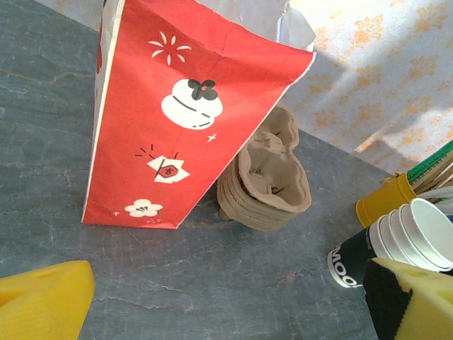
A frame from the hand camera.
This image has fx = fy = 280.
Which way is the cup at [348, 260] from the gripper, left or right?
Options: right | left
right
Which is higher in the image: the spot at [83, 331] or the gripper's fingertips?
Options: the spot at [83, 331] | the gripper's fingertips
the gripper's fingertips
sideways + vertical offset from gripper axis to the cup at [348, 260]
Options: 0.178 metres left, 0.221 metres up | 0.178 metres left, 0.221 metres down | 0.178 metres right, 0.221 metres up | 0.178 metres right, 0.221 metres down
0.178 metres right, 0.221 metres down
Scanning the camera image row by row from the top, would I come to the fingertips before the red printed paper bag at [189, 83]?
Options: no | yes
no
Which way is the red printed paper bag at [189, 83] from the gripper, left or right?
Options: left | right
left
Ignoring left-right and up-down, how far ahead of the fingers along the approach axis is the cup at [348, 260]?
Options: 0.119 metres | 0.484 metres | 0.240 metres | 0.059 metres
0.240 metres
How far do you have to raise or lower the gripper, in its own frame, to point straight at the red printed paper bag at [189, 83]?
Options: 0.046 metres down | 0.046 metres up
0.046 metres up
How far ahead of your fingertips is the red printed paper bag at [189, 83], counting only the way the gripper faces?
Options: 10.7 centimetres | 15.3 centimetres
10.7 centimetres
